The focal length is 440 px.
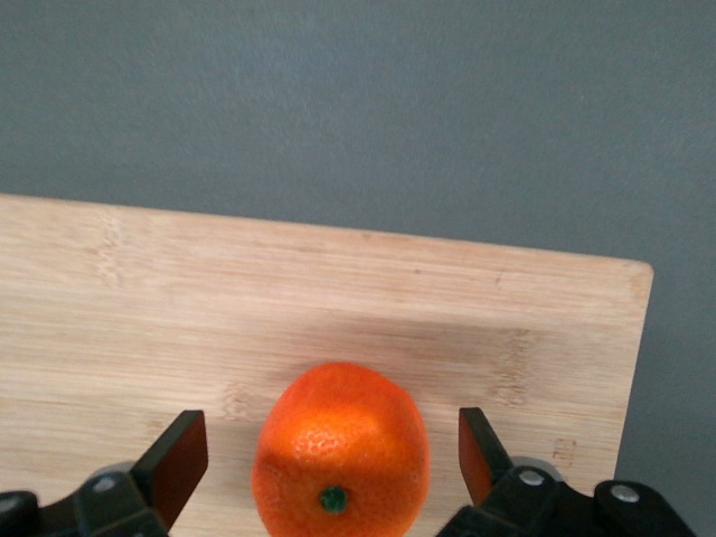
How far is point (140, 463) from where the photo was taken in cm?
11.6

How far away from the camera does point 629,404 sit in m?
0.212

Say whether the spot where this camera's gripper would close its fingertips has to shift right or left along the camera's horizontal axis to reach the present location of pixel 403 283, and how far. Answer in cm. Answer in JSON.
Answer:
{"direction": "right", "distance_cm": 2.9}

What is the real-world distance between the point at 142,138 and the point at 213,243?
2.36 inches

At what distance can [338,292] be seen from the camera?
0.191 m

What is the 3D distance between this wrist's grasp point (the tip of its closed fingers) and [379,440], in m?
0.026

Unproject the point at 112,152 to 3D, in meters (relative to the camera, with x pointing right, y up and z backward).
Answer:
(-0.113, 0.055, -0.196)

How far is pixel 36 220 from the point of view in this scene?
187 millimetres

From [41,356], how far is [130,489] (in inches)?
5.12

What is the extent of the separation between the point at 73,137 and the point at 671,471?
330 millimetres

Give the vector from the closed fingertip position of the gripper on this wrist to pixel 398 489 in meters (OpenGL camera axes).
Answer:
(0.023, -0.011, 0.019)

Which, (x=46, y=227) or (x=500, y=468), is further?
(x=46, y=227)

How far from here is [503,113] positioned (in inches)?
7.67

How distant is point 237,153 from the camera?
0.644 feet

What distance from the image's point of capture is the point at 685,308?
206mm

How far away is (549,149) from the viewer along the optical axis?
0.197 metres

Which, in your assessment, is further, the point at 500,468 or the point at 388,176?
the point at 388,176

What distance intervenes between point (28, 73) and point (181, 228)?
0.324 ft

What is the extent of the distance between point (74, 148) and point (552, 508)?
0.228m

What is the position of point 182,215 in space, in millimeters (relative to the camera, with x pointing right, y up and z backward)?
(-77, 25, -187)

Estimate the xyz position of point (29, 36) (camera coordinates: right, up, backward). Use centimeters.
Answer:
(-14.6, 10.4, -19.0)

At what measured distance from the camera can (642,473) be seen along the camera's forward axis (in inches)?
8.52

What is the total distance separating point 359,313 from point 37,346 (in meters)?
0.147

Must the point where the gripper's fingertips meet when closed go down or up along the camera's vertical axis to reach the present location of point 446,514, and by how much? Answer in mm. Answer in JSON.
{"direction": "down", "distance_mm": 52}
